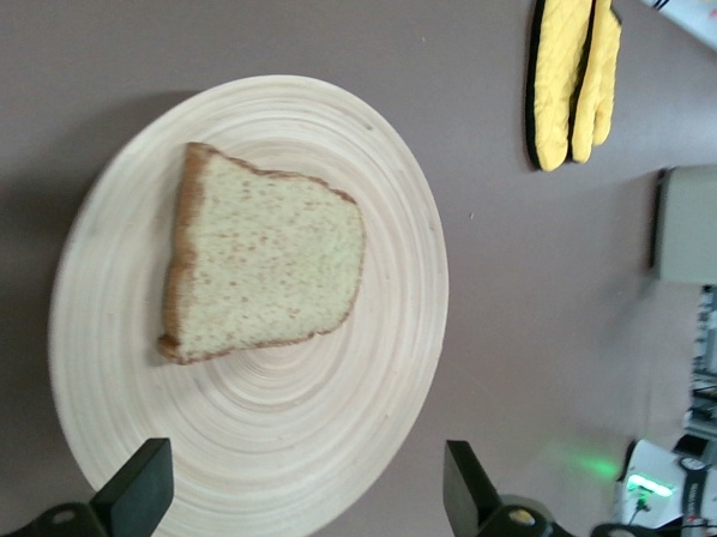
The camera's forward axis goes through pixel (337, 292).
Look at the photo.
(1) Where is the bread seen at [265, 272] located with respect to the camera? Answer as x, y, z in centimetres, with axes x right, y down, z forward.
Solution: (-4.3, -1.2, 28.2)
